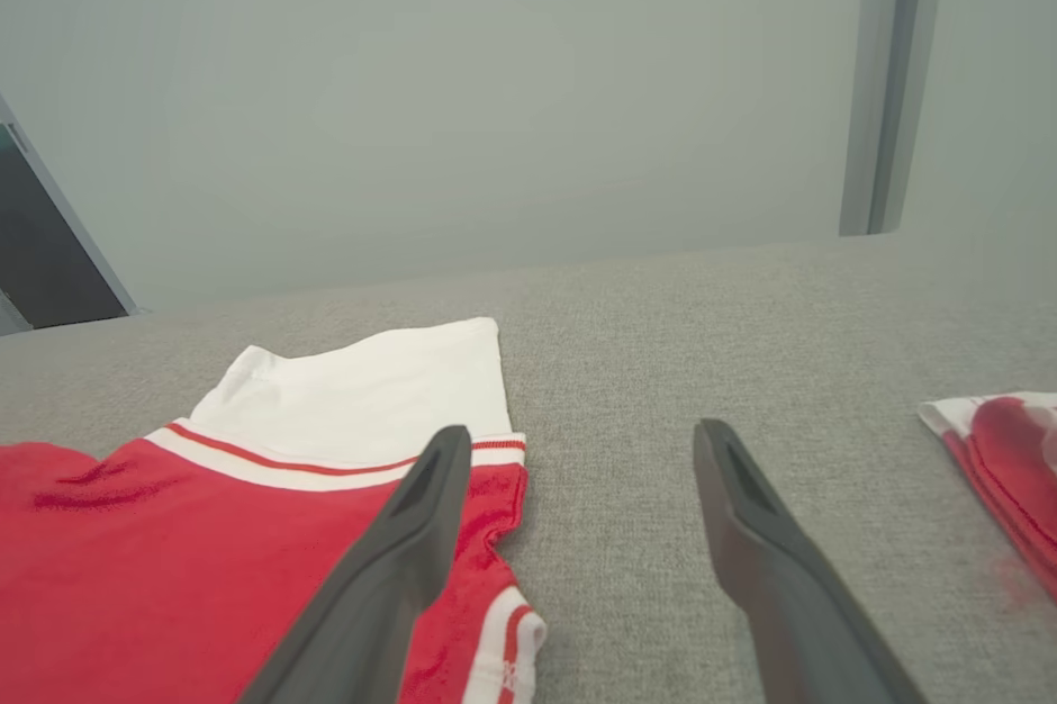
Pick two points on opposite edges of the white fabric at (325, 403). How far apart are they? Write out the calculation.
Physical span: about 14.1 cm
Edges: (191, 420), (502, 381)
Apparent span = sqrt((502 - 191)^2 + (420 - 381)^2) = 313 px
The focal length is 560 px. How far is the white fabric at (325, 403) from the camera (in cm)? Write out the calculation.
Distance from the camera = focal length * physical span / apparent span = 560 * 14.1 / 313 = 25.2 cm
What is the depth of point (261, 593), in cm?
16.2
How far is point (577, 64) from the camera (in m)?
0.526
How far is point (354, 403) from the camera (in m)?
0.236
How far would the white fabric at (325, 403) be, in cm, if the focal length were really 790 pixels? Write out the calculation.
Distance from the camera = focal length * physical span / apparent span = 790 * 14.1 / 313 = 35.6 cm
